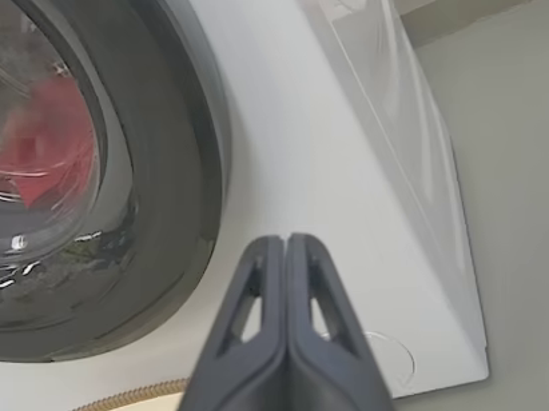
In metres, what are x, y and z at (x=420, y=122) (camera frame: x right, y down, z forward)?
(0.140, -0.079, 0.607)

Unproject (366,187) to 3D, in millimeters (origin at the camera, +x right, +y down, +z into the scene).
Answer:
(64, -12, 437)

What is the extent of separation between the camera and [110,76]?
0.367 metres

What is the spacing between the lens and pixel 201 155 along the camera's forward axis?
1.270ft

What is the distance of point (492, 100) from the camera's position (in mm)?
849

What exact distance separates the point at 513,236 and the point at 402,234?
264 mm

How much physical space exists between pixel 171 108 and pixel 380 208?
164mm

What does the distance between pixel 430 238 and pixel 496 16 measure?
646 mm

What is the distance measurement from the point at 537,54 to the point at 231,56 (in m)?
0.635

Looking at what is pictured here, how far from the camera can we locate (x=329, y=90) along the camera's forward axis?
0.394 meters

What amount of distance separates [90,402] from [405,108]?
0.417 metres

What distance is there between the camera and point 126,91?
37.0 centimetres

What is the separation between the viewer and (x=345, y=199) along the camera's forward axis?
1.465 ft

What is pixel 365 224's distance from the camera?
18.05 inches

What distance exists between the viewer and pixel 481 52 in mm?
948

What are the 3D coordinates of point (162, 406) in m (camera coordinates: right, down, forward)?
(-0.099, 0.181, 0.599)

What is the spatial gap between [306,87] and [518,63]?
596 millimetres

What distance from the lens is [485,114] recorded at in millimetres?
838
